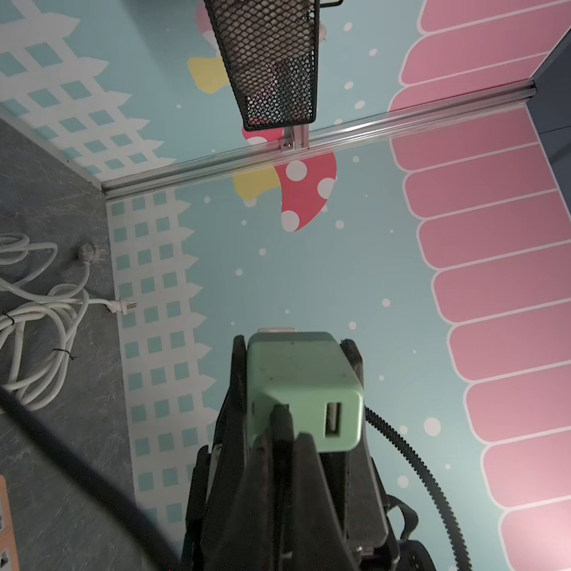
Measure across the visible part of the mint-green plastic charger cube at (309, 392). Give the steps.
Real size ≈ 4.1 cm
Edges: (247, 391), (363, 393)
Apparent size = √((363 − 247)² + (393 − 391)²) = 116 px
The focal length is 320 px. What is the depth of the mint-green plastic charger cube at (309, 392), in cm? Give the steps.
Depth = focal length × real size / apparent size = 320 × 4.1 / 116 = 11.3 cm
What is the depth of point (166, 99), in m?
0.535
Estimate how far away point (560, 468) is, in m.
0.559
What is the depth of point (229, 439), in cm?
14.5
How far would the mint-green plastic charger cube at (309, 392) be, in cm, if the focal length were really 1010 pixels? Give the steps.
Depth = focal length × real size / apparent size = 1010 × 4.1 / 116 = 35.7 cm
